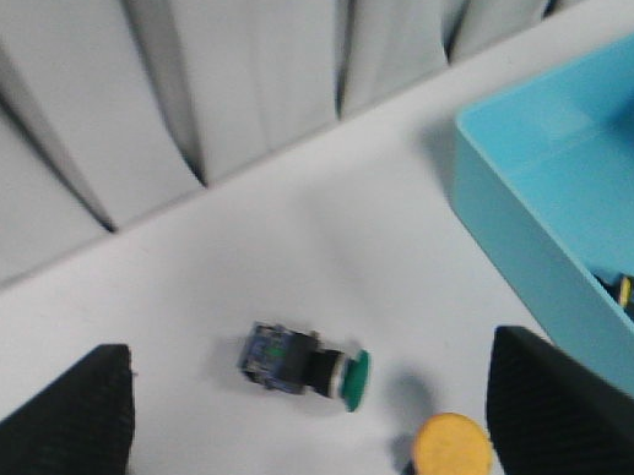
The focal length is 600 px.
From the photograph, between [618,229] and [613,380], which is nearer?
[613,380]

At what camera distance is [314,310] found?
428mm

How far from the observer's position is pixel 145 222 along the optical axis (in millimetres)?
472

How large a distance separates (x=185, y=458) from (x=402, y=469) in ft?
0.44

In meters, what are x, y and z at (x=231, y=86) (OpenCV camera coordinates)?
(-0.055, -0.097, 0.382)

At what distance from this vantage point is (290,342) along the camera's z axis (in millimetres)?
386

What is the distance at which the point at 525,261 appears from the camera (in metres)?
0.37

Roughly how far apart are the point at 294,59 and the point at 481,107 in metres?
0.12

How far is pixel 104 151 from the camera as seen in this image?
371 mm

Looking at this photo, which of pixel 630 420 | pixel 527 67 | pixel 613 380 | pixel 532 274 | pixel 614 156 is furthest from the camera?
pixel 527 67

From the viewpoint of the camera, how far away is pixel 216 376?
1.347 feet

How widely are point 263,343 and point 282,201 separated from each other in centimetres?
12.8

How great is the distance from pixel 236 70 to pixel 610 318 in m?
0.26

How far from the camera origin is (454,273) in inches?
17.07

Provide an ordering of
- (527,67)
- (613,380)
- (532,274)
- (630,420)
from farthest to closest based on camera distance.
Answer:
(527,67)
(532,274)
(613,380)
(630,420)

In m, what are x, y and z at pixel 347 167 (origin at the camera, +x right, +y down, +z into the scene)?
(0.025, -0.057, 0.485)

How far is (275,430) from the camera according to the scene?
391mm

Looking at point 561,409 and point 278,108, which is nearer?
point 561,409

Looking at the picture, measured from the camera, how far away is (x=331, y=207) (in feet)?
1.54

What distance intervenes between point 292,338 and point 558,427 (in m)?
0.31

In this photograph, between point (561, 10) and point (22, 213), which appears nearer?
point (22, 213)

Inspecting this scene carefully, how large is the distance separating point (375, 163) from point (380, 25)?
11.2 centimetres

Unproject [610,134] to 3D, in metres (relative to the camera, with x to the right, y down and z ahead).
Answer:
(0.234, -0.083, 0.477)
